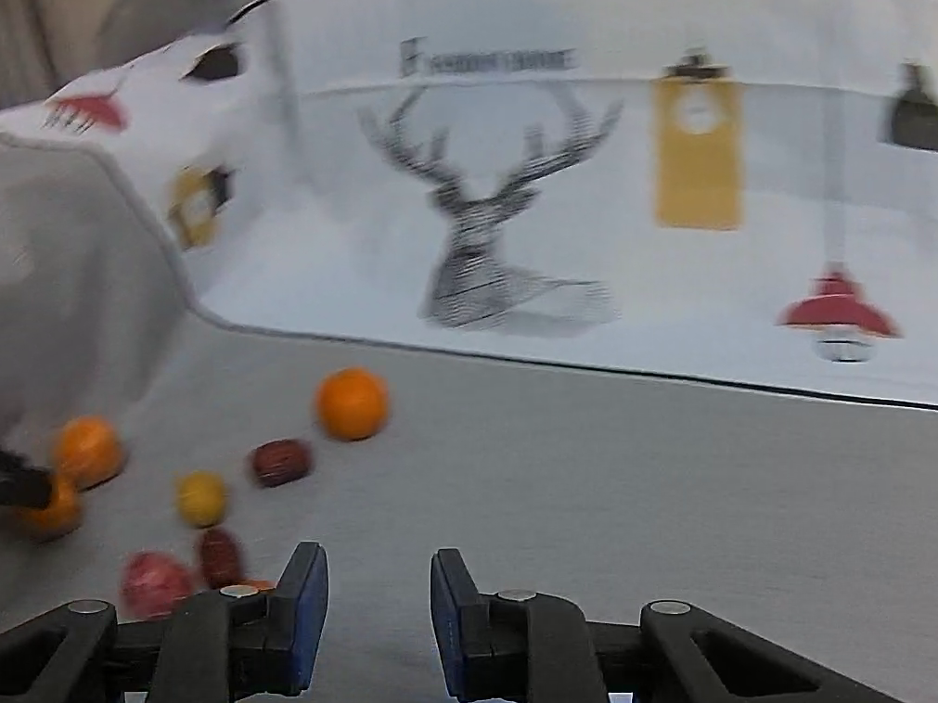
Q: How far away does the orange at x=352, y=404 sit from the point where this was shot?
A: 360 mm
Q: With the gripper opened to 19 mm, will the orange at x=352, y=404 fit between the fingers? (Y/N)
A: N
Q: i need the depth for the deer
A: 457 mm
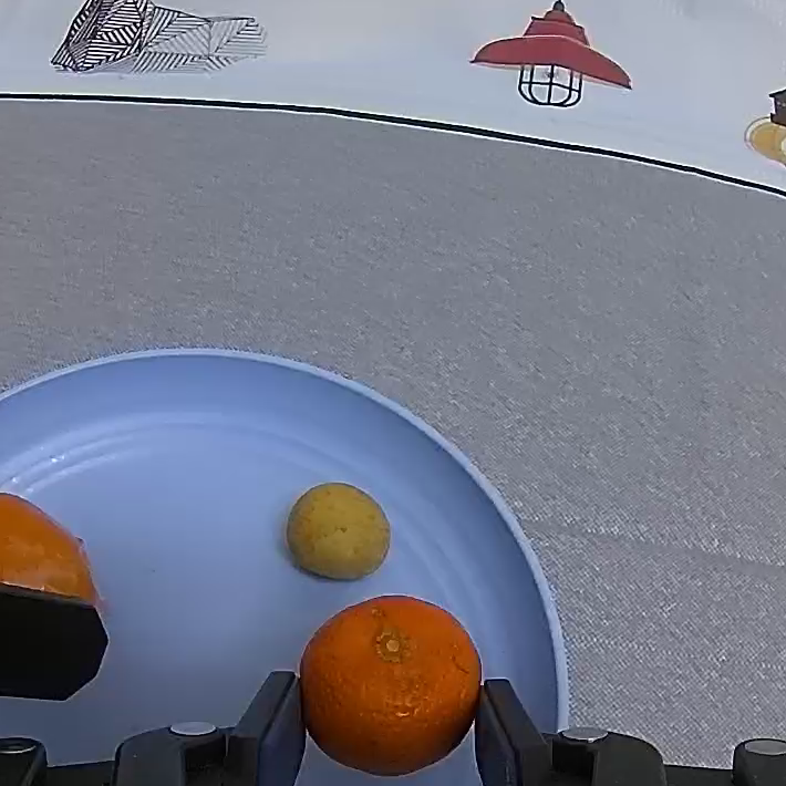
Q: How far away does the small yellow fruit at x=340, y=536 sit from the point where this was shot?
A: 215 mm
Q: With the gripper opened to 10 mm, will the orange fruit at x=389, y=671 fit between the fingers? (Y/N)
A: N
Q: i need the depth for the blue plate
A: 239 mm
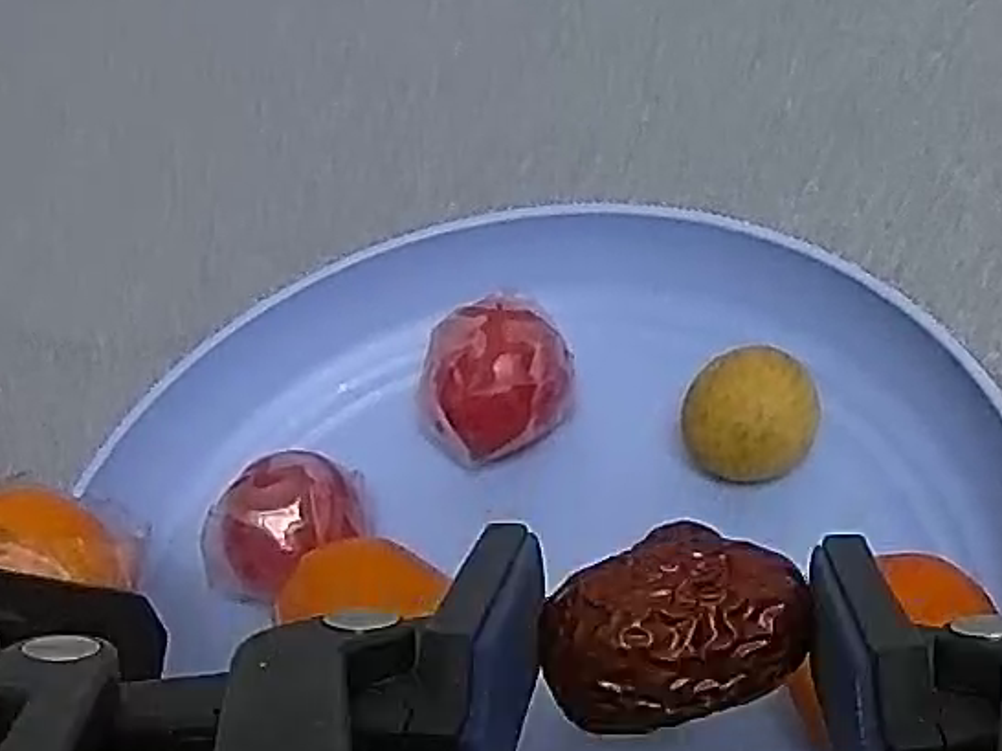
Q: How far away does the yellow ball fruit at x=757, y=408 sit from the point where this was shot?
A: 260 mm
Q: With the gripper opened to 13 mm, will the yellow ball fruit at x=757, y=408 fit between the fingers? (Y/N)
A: N
